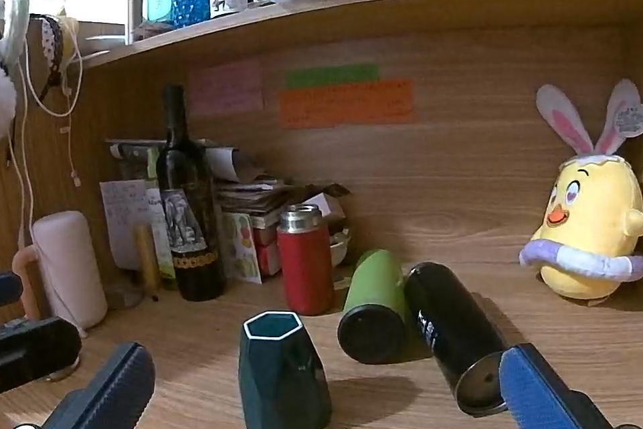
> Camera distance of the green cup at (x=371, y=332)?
Approx. 37.2 cm.
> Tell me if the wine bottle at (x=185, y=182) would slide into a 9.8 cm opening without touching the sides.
Yep.
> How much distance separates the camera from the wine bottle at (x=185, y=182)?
Approx. 50.6 cm.
